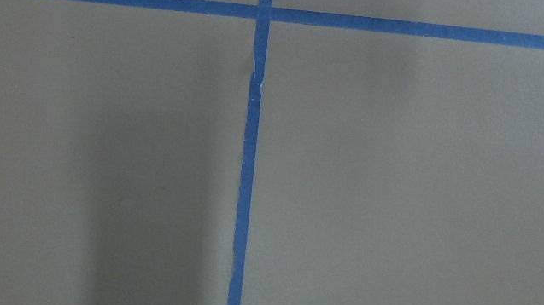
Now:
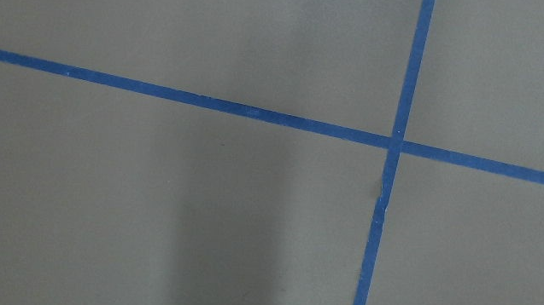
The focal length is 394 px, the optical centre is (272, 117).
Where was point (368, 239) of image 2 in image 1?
[247, 120]
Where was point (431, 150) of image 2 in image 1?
[302, 14]
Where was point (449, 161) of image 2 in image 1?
[322, 24]
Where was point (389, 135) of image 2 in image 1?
[256, 3]
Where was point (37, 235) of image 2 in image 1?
out of view
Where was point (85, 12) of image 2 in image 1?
out of view
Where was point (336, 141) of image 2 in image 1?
[199, 17]
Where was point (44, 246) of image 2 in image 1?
out of view
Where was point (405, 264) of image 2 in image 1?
[289, 141]
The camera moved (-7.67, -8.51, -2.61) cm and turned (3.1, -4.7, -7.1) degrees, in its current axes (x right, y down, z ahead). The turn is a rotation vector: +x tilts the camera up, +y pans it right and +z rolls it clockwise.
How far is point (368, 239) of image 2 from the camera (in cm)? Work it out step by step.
Same point in image 1: (247, 120)
Lens distortion: small
Without the rotation = (247, 120) rotated by (-3.1, 4.7, 7.1) degrees = (278, 140)
Disparity in y = 140 - 239 = -99 px
Pixels from centre = 140 - 117 = 23 px
Depth = (focal length * move down - pixels from centre * move ahead) / disparity = (394 * (-8.51) - 23 * (-2.61)) / (-99) = (-3352.94 - (-60.03)) / (-99) = -3292.91 / (-99) = 33.3 cm
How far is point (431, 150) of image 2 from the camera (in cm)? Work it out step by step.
Same point in image 1: (302, 14)
Lens distortion: small
Without the rotation = (302, 14) rotated by (-3.1, 4.7, 7.1) degrees = (345, 42)
Disparity in y = 42 - 150 = -108 px
Pixels from centre = 42 - 117 = -75 px
Depth = (focal length * move down - pixels from centre * move ahead) / disparity = (394 * (-8.51) - (-75) * (-2.61)) / (-108) = (-3352.94 - 195.75) / (-108) = -3548.69 / (-108) = 32.9 cm
